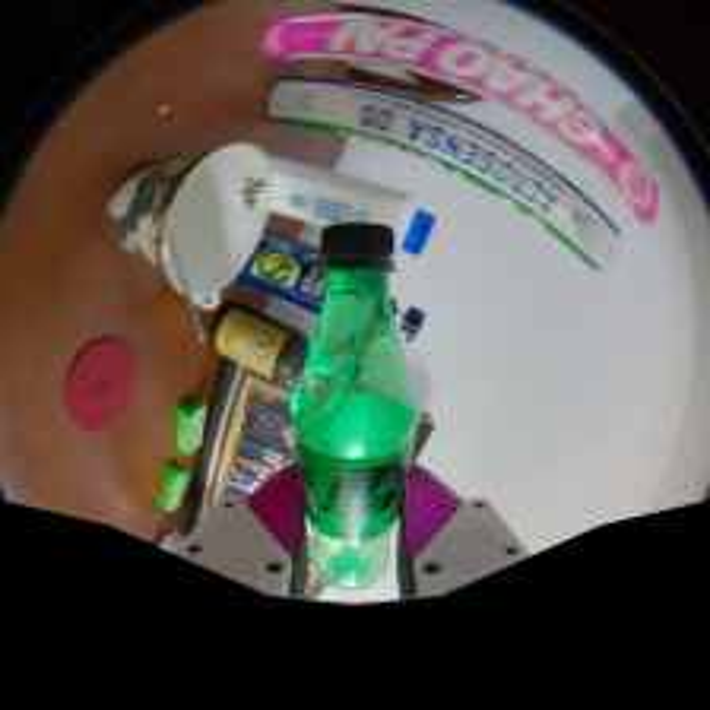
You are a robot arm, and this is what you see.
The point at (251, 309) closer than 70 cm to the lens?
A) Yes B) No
A

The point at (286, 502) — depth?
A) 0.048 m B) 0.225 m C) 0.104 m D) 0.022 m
C

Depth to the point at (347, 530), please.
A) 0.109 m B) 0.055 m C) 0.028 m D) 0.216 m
A

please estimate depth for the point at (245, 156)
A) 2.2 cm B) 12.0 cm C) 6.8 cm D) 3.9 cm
B

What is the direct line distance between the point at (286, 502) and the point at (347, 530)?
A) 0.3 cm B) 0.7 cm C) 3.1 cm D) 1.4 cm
C

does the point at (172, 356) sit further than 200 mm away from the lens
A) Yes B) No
A

